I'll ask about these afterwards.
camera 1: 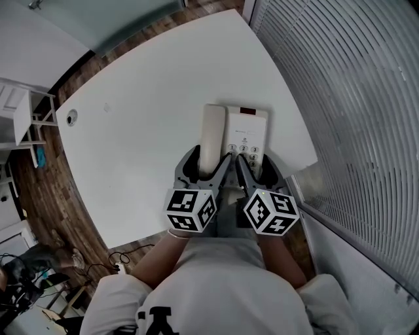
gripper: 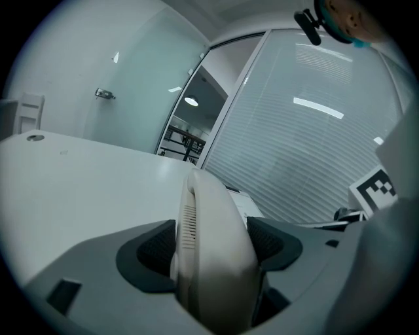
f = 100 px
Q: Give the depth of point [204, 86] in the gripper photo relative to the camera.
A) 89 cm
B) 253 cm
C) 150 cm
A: B)
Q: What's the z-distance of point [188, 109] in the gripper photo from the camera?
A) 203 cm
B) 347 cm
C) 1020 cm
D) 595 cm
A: B)
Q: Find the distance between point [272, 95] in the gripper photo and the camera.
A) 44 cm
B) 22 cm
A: A)
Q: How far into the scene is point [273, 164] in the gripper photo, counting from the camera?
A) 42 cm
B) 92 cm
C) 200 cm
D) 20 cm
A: A)
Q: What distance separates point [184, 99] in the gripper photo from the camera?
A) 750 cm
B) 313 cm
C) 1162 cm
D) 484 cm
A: B)
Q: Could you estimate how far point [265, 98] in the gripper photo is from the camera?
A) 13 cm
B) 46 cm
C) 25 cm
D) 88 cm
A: B)
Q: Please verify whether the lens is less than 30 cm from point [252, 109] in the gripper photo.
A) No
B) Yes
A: A)
